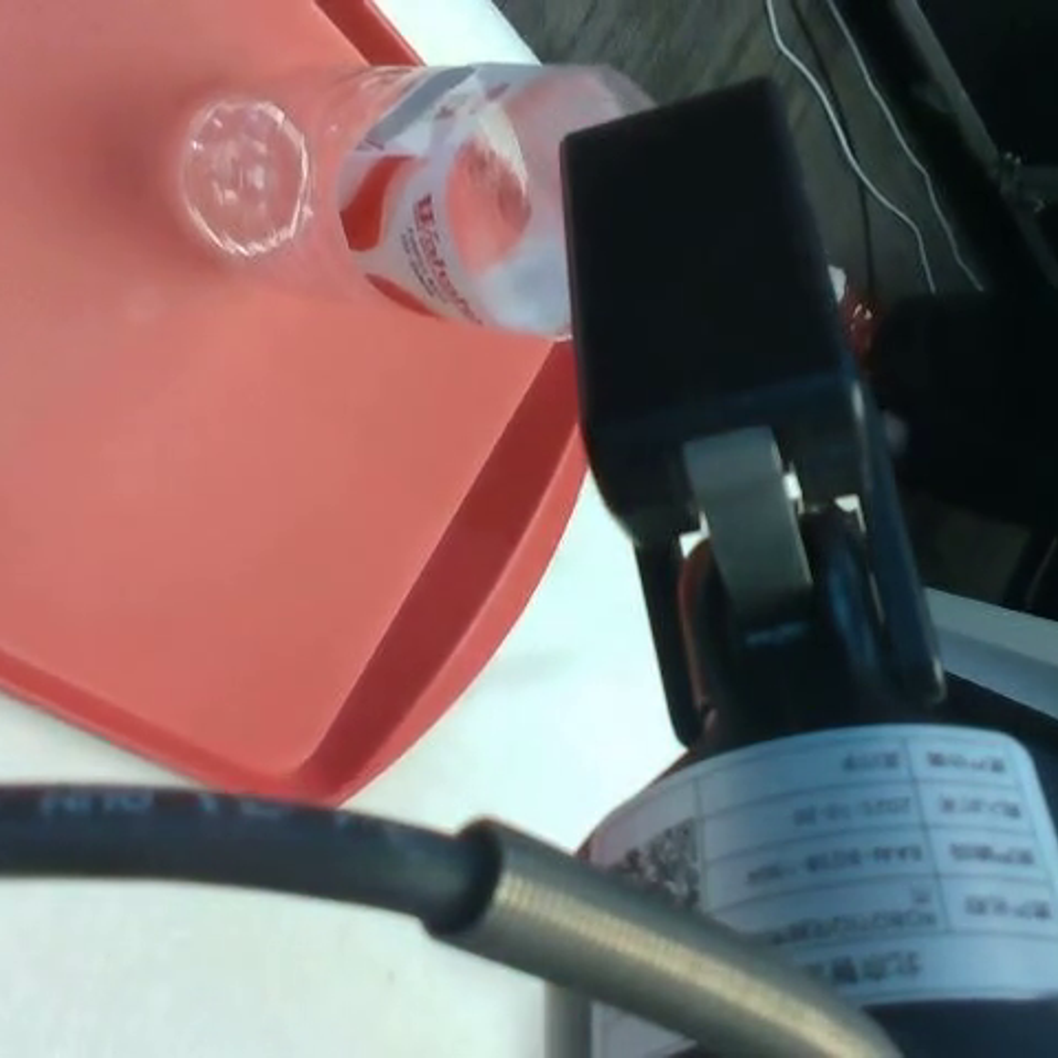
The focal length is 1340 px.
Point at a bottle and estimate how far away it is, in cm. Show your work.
Pixel: (404, 186)
Opposite edges: (383, 298), (425, 68)
Span in pixels = √((425 - 383)² + (298 - 68)²) = 234 px
Real span ≈ 6.2 cm
Distance from the camera = focal length × real span / span in pixels = 1340 × 6.2 / 234 = 35.5 cm
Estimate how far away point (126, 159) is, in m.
0.43
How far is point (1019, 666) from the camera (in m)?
1.43
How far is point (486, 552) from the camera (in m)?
0.55
